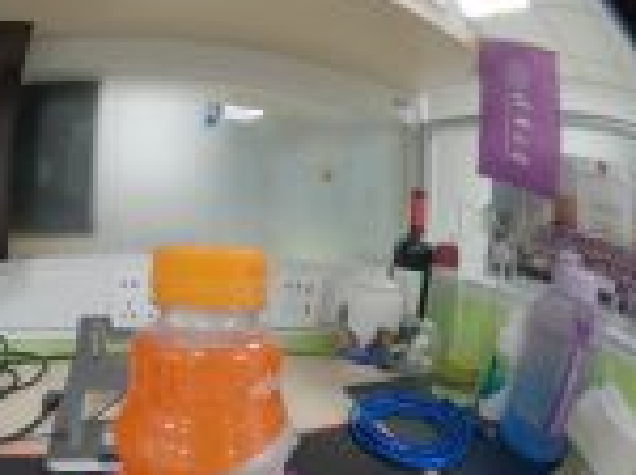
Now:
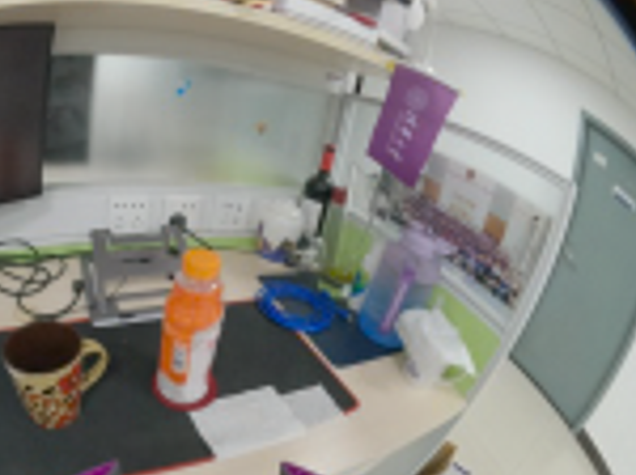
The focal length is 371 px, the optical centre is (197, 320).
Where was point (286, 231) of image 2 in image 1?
[379, 313]
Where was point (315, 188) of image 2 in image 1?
[409, 252]
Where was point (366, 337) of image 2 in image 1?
[518, 455]
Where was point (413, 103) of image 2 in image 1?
[516, 82]
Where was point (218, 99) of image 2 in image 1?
[263, 132]
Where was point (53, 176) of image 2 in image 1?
[35, 240]
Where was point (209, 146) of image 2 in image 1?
[259, 199]
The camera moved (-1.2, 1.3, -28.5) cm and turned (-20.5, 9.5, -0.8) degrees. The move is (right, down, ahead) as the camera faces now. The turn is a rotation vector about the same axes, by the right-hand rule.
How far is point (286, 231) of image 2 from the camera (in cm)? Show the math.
Match in image 1: (379, 313)
Lens distortion: too large to triangulate
Depth by eye ≈ 75.7 cm
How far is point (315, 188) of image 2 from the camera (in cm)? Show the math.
Match in image 1: (409, 252)
Lens distortion: too large to triangulate
Depth by eye ≈ 77.4 cm
